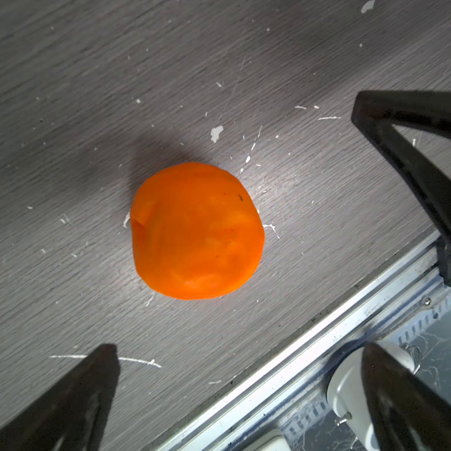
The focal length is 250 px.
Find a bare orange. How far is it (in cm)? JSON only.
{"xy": [197, 230], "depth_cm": 11.0}
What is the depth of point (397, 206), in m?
0.244
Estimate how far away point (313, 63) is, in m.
0.174
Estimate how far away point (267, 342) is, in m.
0.238
